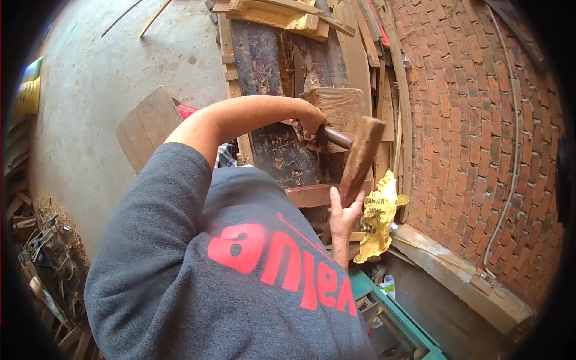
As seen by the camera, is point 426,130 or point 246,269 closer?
point 246,269

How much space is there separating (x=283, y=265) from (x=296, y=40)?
669 mm

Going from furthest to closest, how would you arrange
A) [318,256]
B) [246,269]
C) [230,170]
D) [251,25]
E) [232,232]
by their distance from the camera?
[251,25] → [230,170] → [318,256] → [232,232] → [246,269]

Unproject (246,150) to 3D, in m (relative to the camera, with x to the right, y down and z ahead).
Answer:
(-0.144, -0.106, 0.624)

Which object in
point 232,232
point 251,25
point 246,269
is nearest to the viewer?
point 246,269

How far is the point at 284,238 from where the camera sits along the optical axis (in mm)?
184

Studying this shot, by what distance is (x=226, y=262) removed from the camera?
0.431ft

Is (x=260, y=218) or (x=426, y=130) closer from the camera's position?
(x=260, y=218)

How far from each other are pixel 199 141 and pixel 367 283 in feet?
6.109

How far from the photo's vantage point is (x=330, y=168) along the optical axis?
0.683m

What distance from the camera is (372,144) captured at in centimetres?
31.8

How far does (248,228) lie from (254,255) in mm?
33

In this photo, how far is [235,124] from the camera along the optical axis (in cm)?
23.2

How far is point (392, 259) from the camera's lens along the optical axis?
1765mm

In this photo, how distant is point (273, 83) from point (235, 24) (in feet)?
0.867

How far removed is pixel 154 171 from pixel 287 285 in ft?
0.521

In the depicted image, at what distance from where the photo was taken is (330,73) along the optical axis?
22.43 inches

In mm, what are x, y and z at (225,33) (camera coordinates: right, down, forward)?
(-225, -530, 476)

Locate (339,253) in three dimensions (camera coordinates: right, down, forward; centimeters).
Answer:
(11.6, 16.4, 38.3)

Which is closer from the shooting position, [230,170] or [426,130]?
[230,170]

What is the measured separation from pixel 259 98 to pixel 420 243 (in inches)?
67.20

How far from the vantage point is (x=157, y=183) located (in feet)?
0.405

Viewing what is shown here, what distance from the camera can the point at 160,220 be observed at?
0.110 meters
